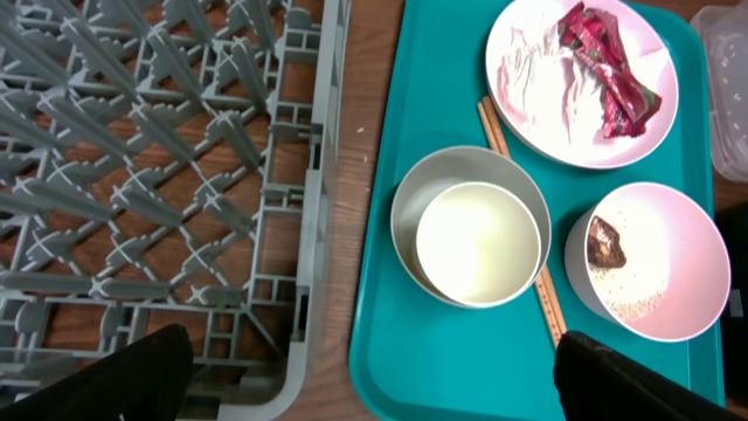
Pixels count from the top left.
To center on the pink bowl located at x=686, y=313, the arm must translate right.
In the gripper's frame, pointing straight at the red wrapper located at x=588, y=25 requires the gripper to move up.
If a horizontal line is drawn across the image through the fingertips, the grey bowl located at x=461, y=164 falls above it.
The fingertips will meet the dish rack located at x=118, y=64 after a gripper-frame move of 18.5 centimeters left, 4.8 centimeters up and 21.9 centimeters forward.
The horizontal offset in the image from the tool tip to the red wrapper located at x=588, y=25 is 19.4 centimeters right.
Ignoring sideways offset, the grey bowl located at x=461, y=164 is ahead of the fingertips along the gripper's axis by 21.0 centimeters.
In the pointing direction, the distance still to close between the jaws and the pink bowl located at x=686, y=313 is 16.0 centimeters.
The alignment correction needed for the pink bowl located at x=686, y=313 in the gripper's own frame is 24.5 centimeters right and 12.9 centimeters down.
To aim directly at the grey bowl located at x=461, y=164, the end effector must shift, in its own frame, down.
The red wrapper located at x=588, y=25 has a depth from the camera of 34.3 centimeters.
